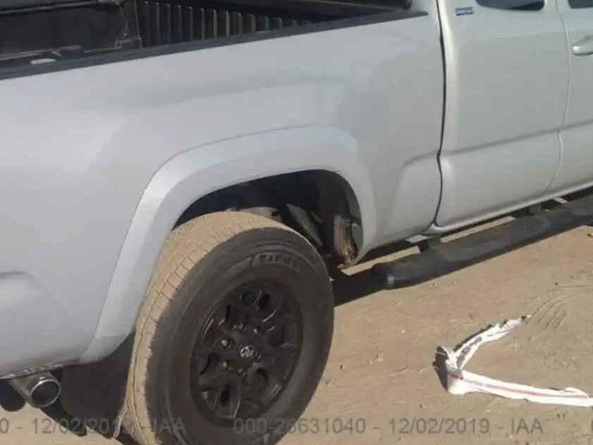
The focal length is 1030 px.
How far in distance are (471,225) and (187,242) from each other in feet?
5.08

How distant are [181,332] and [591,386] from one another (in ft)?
6.38

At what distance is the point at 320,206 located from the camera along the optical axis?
146 inches

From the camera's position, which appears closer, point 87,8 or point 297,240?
point 297,240

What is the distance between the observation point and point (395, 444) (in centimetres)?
385

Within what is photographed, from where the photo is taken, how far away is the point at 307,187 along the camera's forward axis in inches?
144

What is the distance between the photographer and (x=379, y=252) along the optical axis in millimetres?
4280

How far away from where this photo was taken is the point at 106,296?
292cm

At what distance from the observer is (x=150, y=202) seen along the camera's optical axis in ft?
9.64

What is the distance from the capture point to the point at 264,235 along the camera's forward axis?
3.35 metres

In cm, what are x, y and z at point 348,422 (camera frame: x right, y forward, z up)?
(19, 398, -76)

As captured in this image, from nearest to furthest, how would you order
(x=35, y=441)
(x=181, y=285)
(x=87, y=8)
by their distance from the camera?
1. (x=181, y=285)
2. (x=35, y=441)
3. (x=87, y=8)

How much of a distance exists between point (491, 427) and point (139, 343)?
1.54 meters

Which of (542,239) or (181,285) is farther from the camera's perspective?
(542,239)

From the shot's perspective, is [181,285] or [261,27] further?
[261,27]

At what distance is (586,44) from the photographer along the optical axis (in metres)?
4.46

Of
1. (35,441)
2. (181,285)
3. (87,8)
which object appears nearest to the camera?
(181,285)

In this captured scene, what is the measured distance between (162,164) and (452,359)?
6.09 ft

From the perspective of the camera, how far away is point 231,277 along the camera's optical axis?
3.25 metres

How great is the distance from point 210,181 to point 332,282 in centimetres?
100

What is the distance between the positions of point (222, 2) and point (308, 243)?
57.0 inches

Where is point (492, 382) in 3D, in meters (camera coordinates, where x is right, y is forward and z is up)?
(0.78, 4.23, -0.64)

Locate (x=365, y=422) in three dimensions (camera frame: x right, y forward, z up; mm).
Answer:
(257, 3988, -755)
